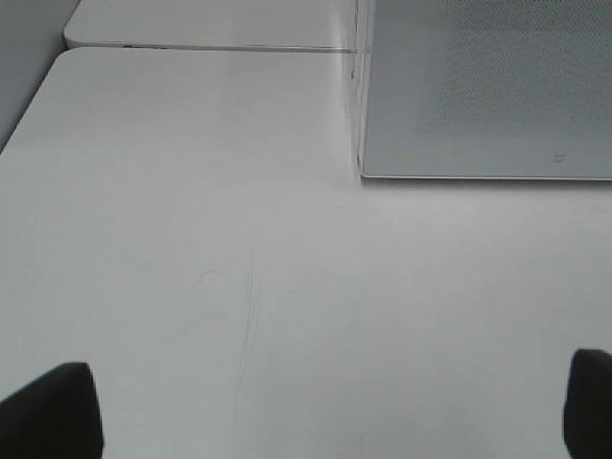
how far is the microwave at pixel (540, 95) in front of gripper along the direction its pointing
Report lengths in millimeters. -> The forward offset of the microwave at pixel (540, 95) from the gripper's fingertips along the gripper's pointing direction is 372 millimeters.
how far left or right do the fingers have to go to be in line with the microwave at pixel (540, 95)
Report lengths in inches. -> With respect to the gripper tips, the lateral displacement of the microwave at pixel (540, 95) is 6.5 inches to the right.
